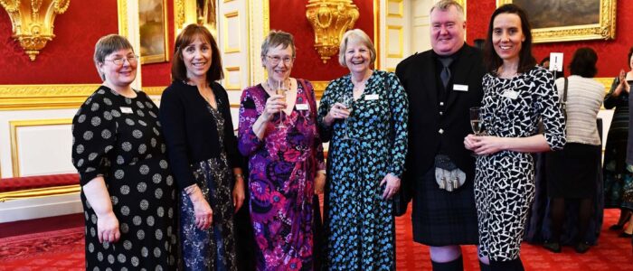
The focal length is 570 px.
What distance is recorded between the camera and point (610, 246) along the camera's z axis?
4.96 metres

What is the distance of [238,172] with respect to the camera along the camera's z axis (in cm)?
304

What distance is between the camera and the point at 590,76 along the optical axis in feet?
15.5

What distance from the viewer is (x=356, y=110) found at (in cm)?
303

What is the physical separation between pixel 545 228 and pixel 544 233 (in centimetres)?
4

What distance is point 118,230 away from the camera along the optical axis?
2.47 metres

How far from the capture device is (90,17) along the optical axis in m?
6.73

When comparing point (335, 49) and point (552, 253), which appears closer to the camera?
point (552, 253)

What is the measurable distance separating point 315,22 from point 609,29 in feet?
12.9

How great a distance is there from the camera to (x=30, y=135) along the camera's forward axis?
6422mm

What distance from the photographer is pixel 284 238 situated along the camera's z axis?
3064 mm

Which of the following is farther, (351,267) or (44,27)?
(44,27)

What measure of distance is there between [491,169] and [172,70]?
162 centimetres

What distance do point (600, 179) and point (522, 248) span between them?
0.98 meters

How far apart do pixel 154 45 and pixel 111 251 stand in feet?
32.9

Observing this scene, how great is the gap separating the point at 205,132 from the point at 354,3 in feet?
19.9

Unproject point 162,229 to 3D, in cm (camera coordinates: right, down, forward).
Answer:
(-71, 43, 262)

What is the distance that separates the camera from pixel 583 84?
4.66m

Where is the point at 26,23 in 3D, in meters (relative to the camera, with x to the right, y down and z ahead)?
(-3.18, -1.23, 6.26)

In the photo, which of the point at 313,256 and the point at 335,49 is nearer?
the point at 313,256

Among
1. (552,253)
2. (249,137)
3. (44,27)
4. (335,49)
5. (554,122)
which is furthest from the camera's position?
(335,49)

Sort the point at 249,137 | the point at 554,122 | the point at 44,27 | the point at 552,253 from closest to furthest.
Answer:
the point at 554,122, the point at 249,137, the point at 552,253, the point at 44,27

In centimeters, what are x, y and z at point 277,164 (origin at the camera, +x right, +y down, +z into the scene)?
(-21, 16, 301)
